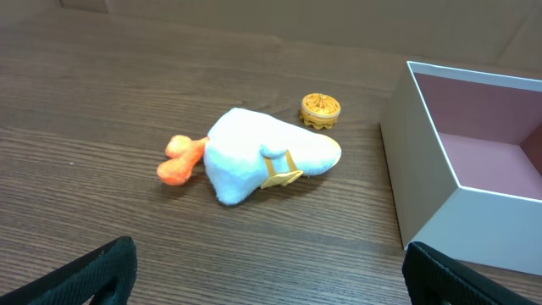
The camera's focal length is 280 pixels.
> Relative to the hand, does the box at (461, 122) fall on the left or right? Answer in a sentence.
To bring the tool in line with the box, nudge it right.
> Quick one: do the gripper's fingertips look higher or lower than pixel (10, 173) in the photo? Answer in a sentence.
In the photo, the gripper's fingertips appear lower than pixel (10, 173).
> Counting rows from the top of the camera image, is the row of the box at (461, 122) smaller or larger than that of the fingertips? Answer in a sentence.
The row number is smaller for the box at (461, 122).
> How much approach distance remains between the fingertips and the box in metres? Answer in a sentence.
The approach-axis offset between the TCP and the box is 0.271 meters.
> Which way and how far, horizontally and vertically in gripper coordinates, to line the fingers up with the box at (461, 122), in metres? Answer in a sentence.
To center the box at (461, 122) on the tool axis, the gripper moves 0.250 meters right and 0.050 meters down.
